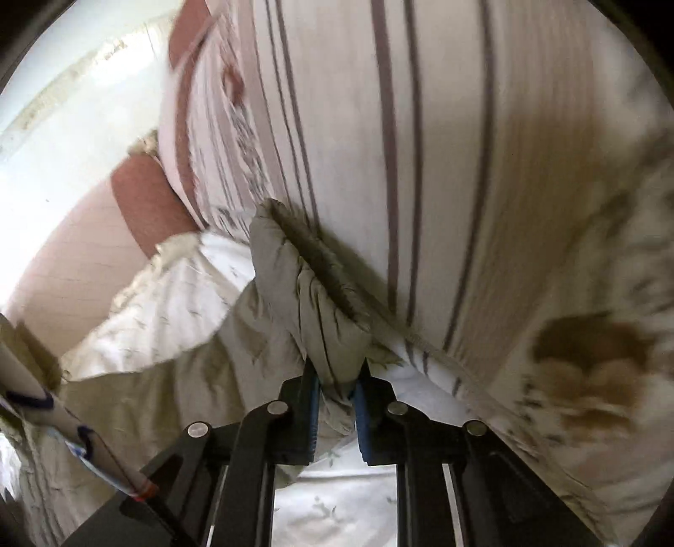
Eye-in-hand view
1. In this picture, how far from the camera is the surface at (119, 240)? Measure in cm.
36.9 cm
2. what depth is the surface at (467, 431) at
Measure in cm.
6.4 cm
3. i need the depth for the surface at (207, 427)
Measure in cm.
6.6 cm
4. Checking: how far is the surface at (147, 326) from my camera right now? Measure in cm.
31.5 cm
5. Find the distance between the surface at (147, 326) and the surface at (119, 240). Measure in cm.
20.9 cm
